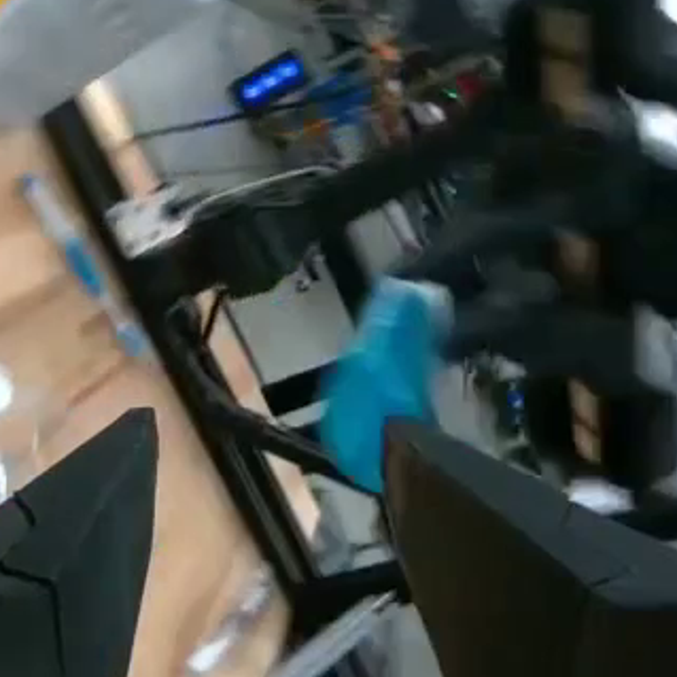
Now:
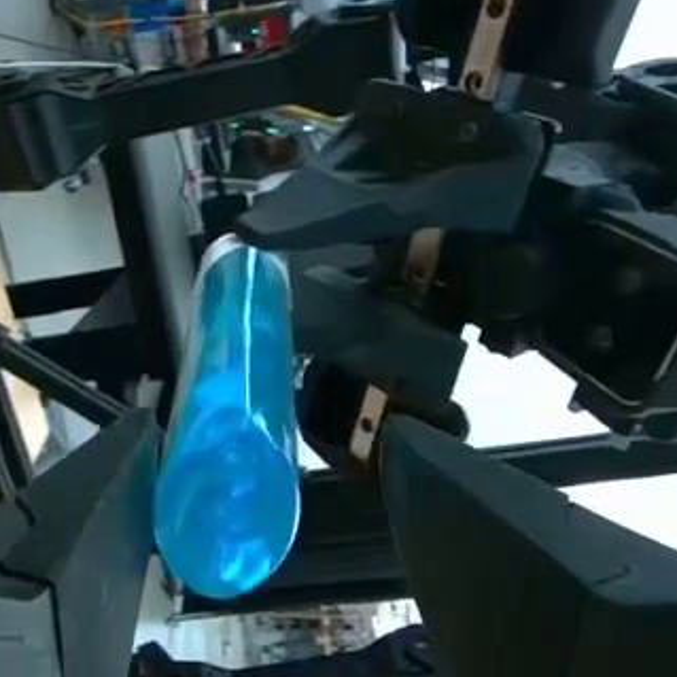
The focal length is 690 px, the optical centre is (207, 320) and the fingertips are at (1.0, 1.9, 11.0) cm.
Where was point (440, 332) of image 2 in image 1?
[614, 320]
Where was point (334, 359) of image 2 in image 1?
[537, 370]
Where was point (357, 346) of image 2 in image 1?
[542, 351]
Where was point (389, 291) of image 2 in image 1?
[570, 300]
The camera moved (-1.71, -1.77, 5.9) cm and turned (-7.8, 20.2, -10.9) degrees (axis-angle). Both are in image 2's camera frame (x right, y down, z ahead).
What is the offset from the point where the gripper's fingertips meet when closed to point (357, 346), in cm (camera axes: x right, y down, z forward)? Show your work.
Match in image 1: (542, 351)
Lens distortion: small
Corrected for the turn = (542, 351) rotated by (7.8, -20.2, 10.9) degrees = (275, 293)
Parallax in x = 275 - 357 = -82 px
Pixels from centre = 275 - 207 = 68 px
Depth = (focal length * move right - pixels from centre * move ahead) / parallax = (690 * (-1.71) - 68 * 5.9) / (-82) = (-1179.9 - 401.2) / (-82) = -1581.1 / (-82) = 19.3 cm
Right of the camera = (x - centre x) * depth / focal length = (357 - 207) * 19.3 / 690 = 4.2 cm
Down from the camera = (y - centre y) * depth / focal length = (346 - 320) * 19.3 / 690 = 0.7 cm
From the fingertips = (right, down, depth) - fingertips = (4.2, 0.7, 19.3) - (1.0, 1.9, 11.0) = (3.2, -1.2, 8.3) cm
If I closed now, would that point be between the fingertips? no
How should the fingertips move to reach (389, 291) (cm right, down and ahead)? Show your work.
Match in image 1: (570, 300)
Lens distortion: small
Corrected for the turn = (570, 300) rotated by (7.8, -20.2, 10.9) degrees = (307, 253)
Parallax in x = 307 - 389 = -82 px
Pixels from centre = 307 - 207 = 100 px
Depth = (focal length * move right - pixels from centre * move ahead) / parallax = (690 * (-1.71) - 100 * 5.9) / (-82) = (-1179.9 - 590) / (-82) = -1769.9 / (-82) = 21.6 cm
Right of the camera = (x - centre x) * depth / focal length = (389 - 207) * 21.6 / 690 = 5.7 cm
Down from the camera = (y - centre y) * depth / focal length = (291 - 320) * 21.6 / 690 = -0.9 cm
From the fingertips = (right, down, depth) - fingertips = (5.7, -0.9, 21.6) - (1.0, 1.9, 11.0) = (4.7, -2.8, 10.6) cm
If I closed now, would that point be between the fingertips? no
